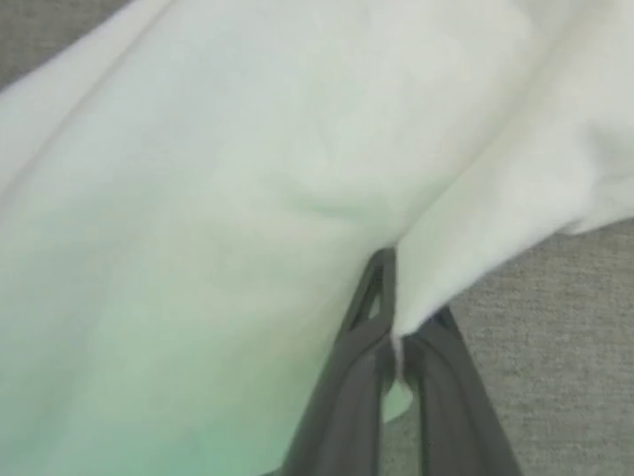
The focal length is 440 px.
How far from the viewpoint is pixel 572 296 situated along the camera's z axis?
11.2 centimetres

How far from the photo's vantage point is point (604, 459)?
10.7cm

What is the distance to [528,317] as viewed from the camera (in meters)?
0.111

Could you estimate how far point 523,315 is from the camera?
0.110m

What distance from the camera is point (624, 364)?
0.360ft

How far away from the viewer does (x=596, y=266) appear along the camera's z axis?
0.111m

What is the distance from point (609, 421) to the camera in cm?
10.8

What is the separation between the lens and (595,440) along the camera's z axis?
0.108 meters
